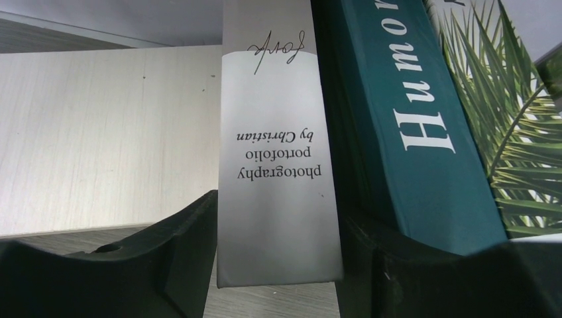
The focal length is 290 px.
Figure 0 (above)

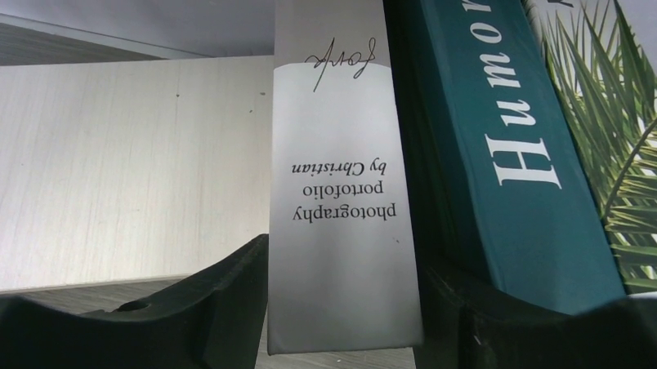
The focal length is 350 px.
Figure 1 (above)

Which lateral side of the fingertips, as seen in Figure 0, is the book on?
right

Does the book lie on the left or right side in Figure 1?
right

